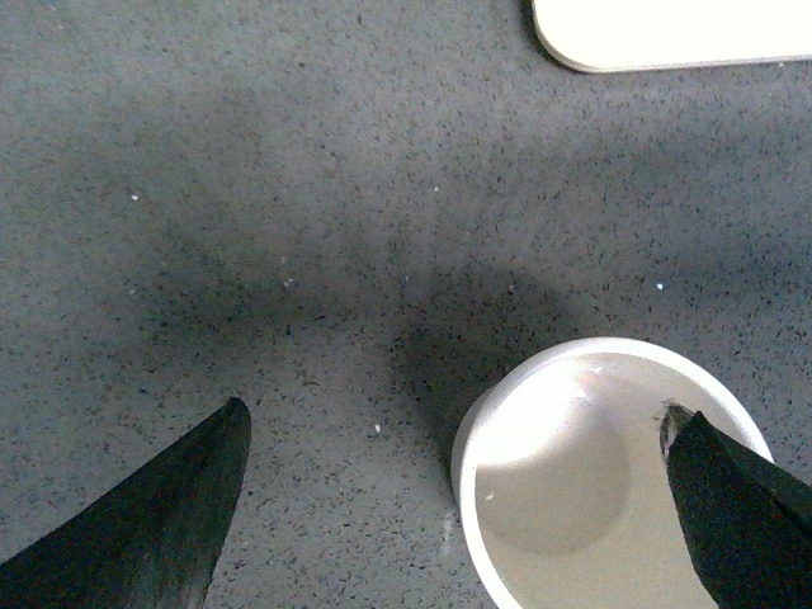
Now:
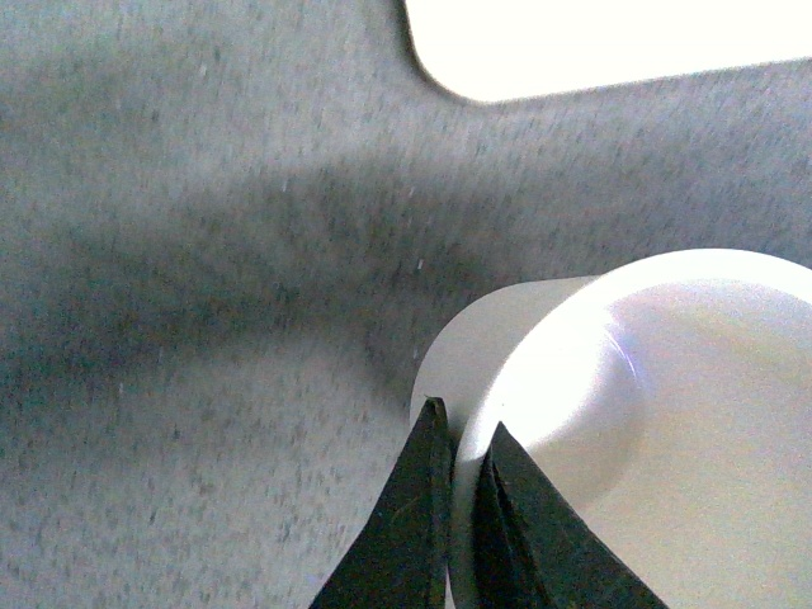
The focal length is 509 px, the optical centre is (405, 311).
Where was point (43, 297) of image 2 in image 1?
[200, 201]
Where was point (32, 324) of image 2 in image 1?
[188, 222]
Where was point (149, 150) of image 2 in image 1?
[299, 93]
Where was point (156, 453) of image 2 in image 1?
[279, 339]
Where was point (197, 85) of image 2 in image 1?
[344, 45]
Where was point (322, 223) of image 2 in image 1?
[441, 164]
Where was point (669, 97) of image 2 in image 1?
[769, 83]
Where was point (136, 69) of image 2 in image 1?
[295, 29]
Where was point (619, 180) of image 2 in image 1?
[716, 151]
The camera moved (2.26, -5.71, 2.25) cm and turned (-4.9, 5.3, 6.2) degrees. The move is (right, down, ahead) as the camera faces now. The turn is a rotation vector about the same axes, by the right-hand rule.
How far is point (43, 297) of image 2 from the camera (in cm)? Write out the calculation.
Match in image 1: (200, 201)
Lens distortion: small
Corrected for the turn = (200, 201) rotated by (4.9, -5.3, -6.2) degrees = (124, 176)
Shift in y = 176 - 297 = -121 px
Pixels from centre = 176 - 311 = -135 px
Depth = (focal length * move down - pixels from centre * move ahead) / shift = (509 * (-5.71) - (-135) * 2.25) / (-121) = (-2906.39 - (-303.75)) / (-121) = -2602.64 / (-121) = 21.5 cm
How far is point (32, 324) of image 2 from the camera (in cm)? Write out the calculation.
Match in image 1: (188, 222)
Lens distortion: small
Corrected for the turn = (188, 222) rotated by (4.9, -5.3, -6.2) degrees = (114, 199)
Shift in y = 199 - 324 = -125 px
Pixels from centre = 199 - 311 = -112 px
Depth = (focal length * move down - pixels from centre * move ahead) / shift = (509 * (-5.71) - (-112) * 2.25) / (-125) = (-2906.39 - (-252)) / (-125) = -2654.39 / (-125) = 21.2 cm
